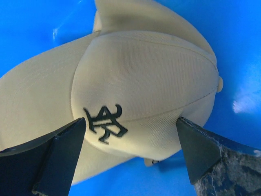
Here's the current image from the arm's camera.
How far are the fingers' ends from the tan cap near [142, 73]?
About 0.044 meters.
